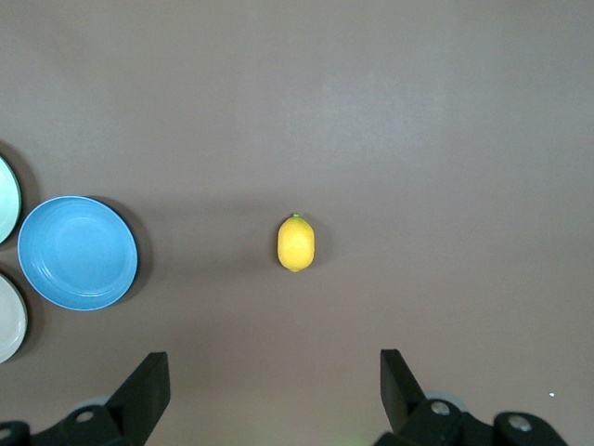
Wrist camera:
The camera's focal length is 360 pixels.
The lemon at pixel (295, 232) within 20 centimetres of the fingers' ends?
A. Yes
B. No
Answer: B
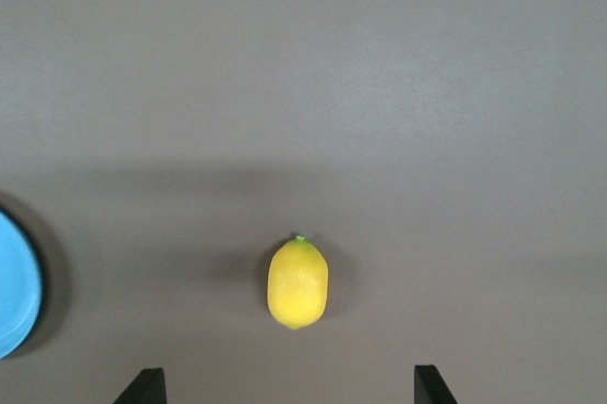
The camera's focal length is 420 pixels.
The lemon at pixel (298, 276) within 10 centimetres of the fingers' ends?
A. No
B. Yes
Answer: A
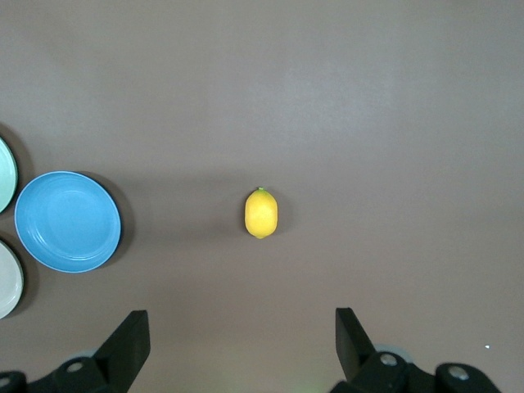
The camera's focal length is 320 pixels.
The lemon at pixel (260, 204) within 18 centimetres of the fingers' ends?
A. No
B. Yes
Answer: A
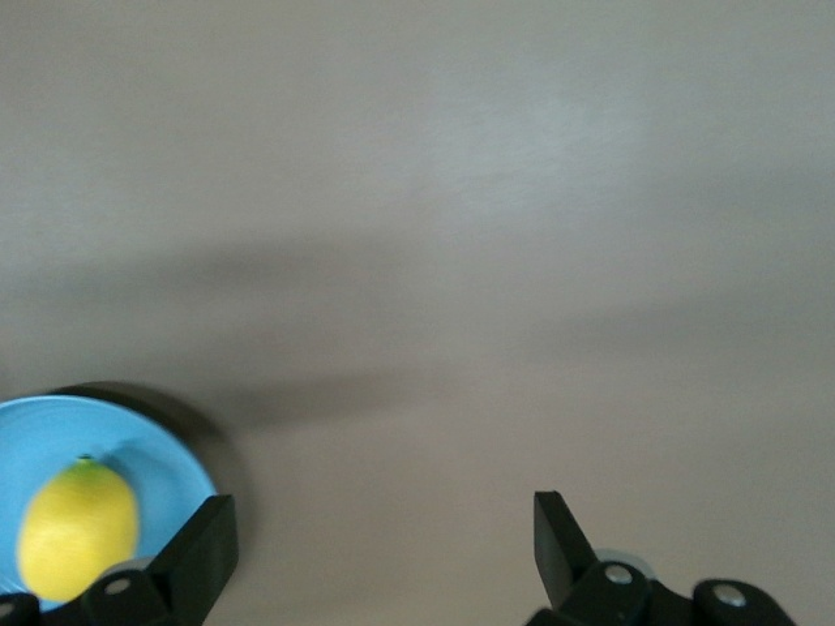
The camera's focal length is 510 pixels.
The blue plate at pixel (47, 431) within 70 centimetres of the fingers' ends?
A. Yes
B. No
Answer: A
